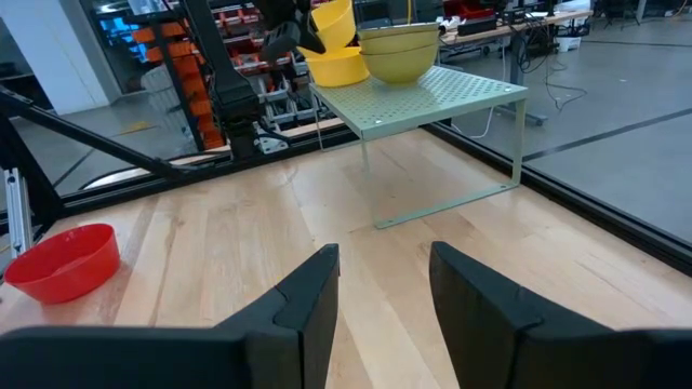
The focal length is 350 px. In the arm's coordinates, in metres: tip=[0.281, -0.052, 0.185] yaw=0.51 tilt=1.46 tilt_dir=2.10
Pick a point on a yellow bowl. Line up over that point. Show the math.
Yellow bowl: at (397, 68)
Going straight down, the gripper lands: below the image
Offset right in the image ≈ 0.061 m
Offset up in the image ≈ 0.432 m
Image right, in the arm's axes = (cos(yaw), sin(yaw)) = (cos(0.51), sin(0.51)) = (0.873, 0.488)
Image up, in the arm's axes = (-sin(yaw), cos(yaw)) = (-0.488, 0.873)
Move = offset right * image right + offset up * image up = 0.061 * (0.873, 0.488) + 0.432 * (-0.488, 0.873) = (-0.158, 0.407) m
New position = tip + move = (0.281, -0.052) + (-0.158, 0.407) = (0.123, 0.355) m
Distance to move = sqrt((-0.158)^2 + 0.407^2) = 0.437 m
Already lined up (within 0.02 m)? 0.437 >= 0.02, so no
